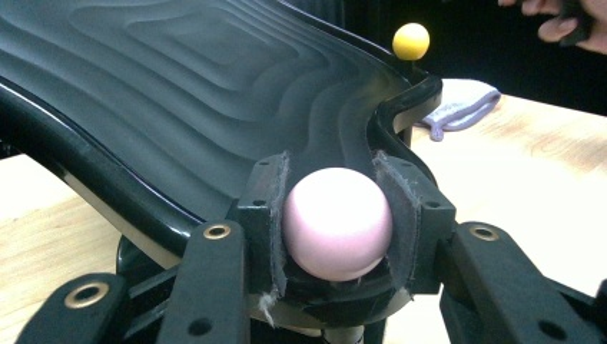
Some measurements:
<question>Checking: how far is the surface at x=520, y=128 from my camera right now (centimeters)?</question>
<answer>~39.9 centimeters.</answer>
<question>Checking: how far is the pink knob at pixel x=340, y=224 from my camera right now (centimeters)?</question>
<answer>~8.4 centimeters.</answer>
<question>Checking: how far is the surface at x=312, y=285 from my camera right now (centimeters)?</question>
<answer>~9.1 centimeters.</answer>
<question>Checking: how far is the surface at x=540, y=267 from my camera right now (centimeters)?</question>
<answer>~22.3 centimeters.</answer>
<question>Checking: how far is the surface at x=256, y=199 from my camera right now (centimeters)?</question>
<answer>~8.0 centimeters.</answer>
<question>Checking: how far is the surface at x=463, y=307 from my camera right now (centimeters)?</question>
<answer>~6.7 centimeters.</answer>
